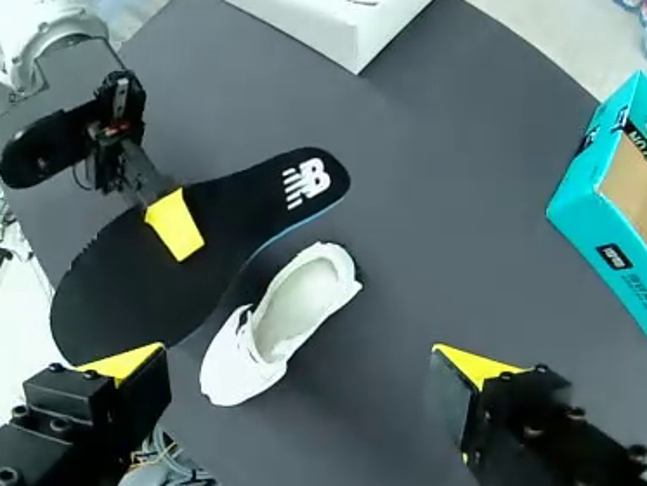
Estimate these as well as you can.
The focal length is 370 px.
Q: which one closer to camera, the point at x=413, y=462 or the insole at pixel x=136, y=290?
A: The insole at pixel x=136, y=290.
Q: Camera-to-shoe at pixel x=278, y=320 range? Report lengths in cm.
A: 44.5 cm.
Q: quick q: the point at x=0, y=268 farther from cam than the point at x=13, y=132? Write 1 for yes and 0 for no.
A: 1
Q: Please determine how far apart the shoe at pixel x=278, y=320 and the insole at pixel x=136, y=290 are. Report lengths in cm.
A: 26.4 cm.
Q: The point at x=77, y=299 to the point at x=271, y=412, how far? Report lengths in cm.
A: 41.5 cm.
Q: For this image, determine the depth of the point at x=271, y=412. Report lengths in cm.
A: 51.6 cm.
